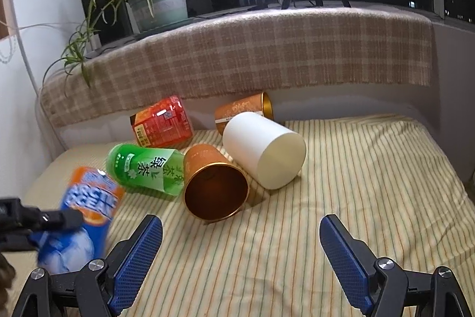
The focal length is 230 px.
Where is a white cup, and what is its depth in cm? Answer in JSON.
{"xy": [265, 148], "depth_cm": 23.7}
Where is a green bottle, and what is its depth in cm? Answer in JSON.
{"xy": [155, 168], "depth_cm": 26.6}
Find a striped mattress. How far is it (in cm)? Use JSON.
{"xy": [242, 303], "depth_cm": 16.9}
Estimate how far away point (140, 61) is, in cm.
37.3
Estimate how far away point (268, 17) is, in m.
0.309
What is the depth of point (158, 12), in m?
0.401
